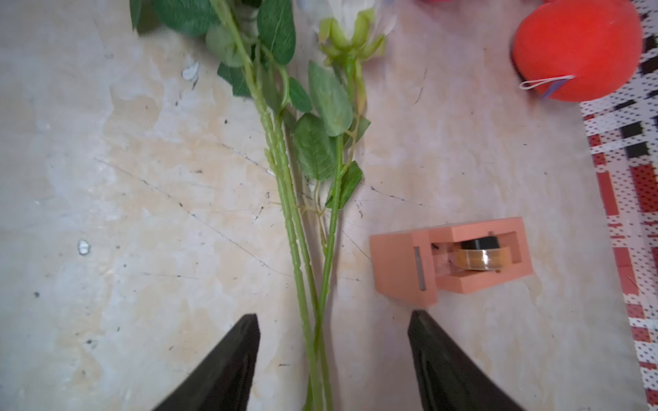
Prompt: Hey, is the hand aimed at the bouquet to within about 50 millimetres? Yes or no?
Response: Yes

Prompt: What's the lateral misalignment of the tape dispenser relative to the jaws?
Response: Just about 89 millimetres to the right.

